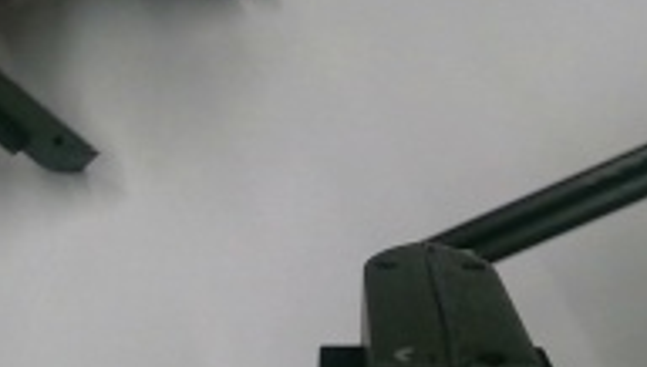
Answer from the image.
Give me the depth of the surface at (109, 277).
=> About 21.9 centimeters from the camera.
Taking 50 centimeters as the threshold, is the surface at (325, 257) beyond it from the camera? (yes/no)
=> no
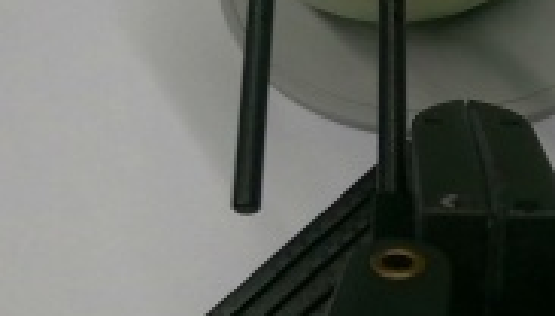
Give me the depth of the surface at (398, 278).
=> About 6.8 centimeters from the camera.
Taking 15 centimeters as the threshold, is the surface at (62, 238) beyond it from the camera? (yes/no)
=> yes
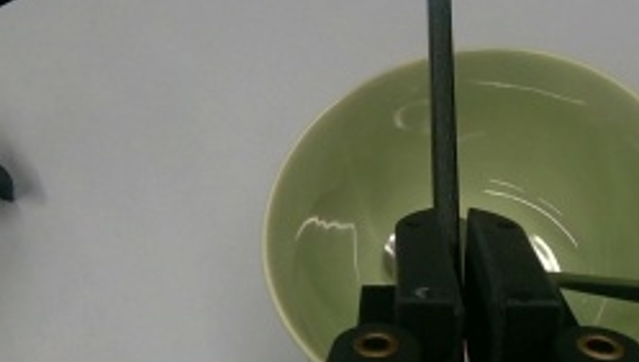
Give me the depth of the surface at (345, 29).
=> About 32.1 centimeters from the camera.
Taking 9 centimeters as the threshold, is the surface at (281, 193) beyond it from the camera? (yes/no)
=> yes
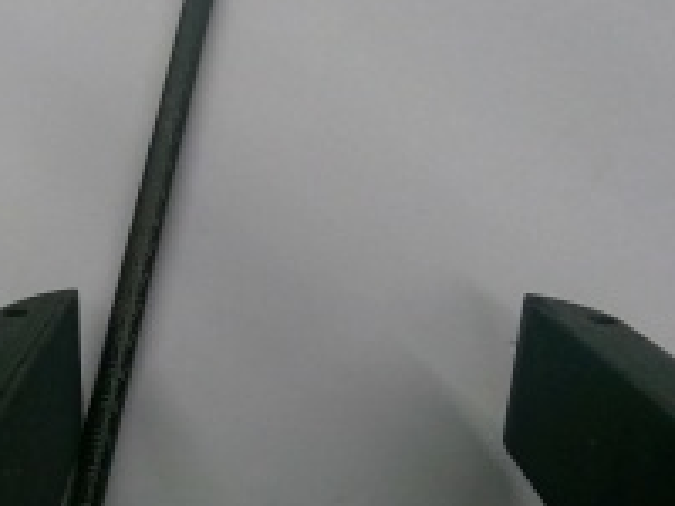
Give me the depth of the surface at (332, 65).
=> About 13.9 centimeters from the camera.
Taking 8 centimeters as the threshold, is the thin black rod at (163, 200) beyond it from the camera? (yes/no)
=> yes
